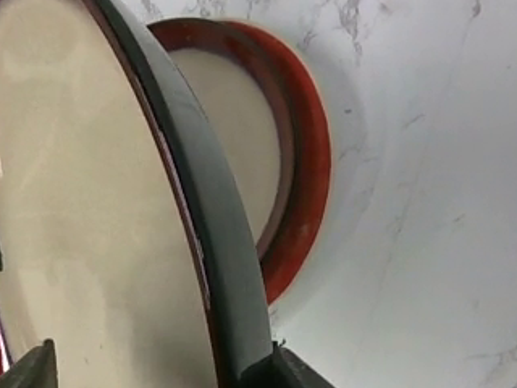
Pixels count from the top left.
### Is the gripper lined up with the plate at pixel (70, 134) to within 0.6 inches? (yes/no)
No

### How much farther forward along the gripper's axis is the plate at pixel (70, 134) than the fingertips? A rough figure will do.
About 3 inches

